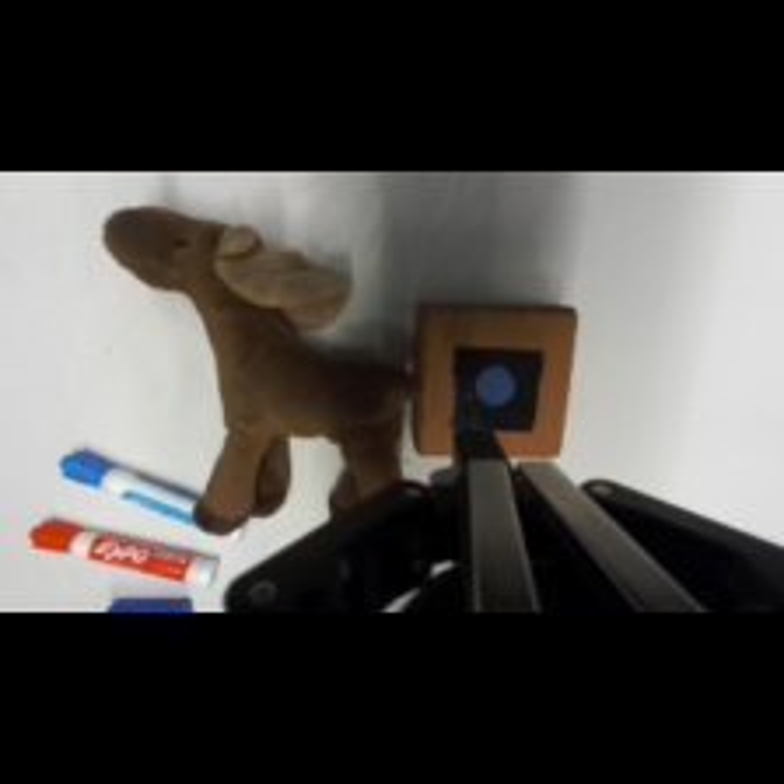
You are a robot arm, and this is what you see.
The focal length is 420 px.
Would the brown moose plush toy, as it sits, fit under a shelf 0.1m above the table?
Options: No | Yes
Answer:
Yes
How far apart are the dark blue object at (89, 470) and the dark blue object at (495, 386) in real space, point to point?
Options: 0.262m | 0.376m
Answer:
0.262m
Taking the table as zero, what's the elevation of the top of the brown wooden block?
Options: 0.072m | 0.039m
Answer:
0.039m
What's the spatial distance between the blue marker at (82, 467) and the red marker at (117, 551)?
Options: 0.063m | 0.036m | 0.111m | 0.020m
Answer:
0.063m
